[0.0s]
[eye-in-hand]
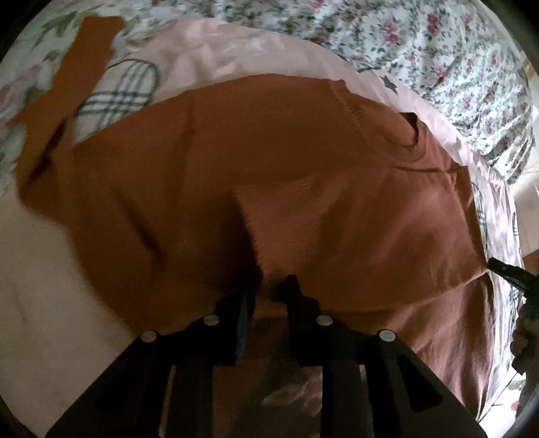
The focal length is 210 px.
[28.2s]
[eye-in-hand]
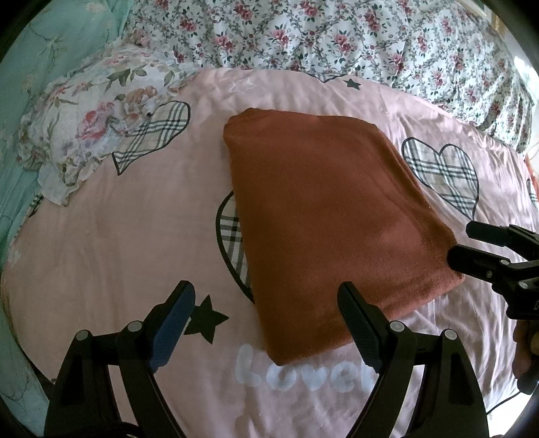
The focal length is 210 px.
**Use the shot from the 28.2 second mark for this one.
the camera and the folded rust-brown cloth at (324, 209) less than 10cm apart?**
no

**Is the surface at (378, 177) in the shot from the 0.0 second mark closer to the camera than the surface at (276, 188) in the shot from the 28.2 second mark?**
yes

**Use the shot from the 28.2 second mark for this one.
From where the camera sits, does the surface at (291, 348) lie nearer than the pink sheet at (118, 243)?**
yes

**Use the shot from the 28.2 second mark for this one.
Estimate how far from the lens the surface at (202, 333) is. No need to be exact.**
17cm

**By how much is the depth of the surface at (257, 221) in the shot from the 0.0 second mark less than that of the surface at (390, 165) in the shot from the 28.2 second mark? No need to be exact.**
12cm

